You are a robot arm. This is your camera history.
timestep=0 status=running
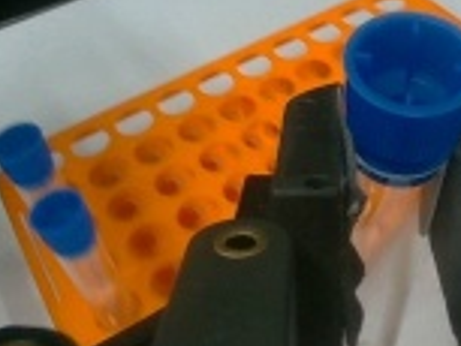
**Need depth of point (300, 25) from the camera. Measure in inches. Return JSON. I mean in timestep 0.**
{"estimate_in": 14}

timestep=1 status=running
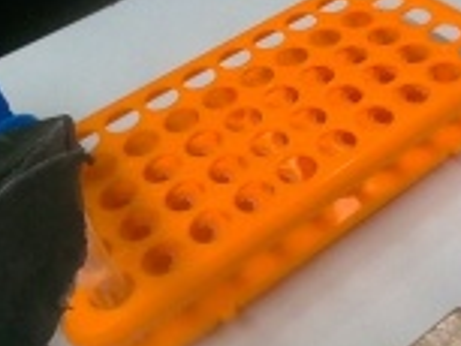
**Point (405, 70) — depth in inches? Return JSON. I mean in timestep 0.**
{"estimate_in": 3}

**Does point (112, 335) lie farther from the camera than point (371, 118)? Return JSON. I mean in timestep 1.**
{"estimate": false}

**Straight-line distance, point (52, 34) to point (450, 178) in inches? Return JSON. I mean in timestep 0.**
{"estimate_in": 17}

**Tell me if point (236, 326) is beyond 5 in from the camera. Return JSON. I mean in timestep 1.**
{"estimate": true}

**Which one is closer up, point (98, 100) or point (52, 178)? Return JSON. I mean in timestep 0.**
{"estimate": "point (52, 178)"}

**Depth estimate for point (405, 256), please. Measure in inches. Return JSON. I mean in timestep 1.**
{"estimate_in": 12}

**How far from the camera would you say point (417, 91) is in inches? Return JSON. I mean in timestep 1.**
{"estimate_in": 12}

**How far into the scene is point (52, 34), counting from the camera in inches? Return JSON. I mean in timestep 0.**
{"estimate_in": 18}

